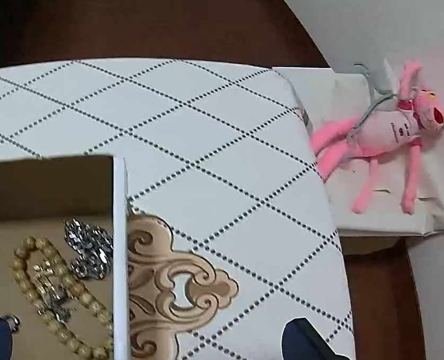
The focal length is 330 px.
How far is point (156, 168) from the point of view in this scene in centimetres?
25.3

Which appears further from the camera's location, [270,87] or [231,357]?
[270,87]

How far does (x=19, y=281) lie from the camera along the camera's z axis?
0.578ft

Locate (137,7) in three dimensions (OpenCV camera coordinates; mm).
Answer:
(-295, -708, 1154)

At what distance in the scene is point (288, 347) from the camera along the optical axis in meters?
0.10

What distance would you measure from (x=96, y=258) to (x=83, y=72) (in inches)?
7.72

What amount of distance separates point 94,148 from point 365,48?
2.845ft

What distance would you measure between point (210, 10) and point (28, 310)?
1.33 metres

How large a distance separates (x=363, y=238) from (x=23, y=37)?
1.23 m

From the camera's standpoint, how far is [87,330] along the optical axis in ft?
0.58

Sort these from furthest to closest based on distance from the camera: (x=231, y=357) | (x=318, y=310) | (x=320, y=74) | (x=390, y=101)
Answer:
(x=320, y=74) > (x=390, y=101) > (x=318, y=310) > (x=231, y=357)

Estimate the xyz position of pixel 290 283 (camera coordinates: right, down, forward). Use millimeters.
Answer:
(53, 74, 229)

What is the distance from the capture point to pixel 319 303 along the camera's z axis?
0.23m

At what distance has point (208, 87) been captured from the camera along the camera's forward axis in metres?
0.31

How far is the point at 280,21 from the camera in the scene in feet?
4.27

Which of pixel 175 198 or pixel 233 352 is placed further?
pixel 175 198

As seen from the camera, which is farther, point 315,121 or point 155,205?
point 315,121

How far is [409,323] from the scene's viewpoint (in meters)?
0.67

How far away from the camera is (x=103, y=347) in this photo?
0.17 m

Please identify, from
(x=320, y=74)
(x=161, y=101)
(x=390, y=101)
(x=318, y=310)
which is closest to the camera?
(x=318, y=310)

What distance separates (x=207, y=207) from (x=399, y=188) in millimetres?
581

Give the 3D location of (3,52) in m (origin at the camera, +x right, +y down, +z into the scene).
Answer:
(-0.724, -0.489, 0.900)

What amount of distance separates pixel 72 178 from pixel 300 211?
0.18 meters
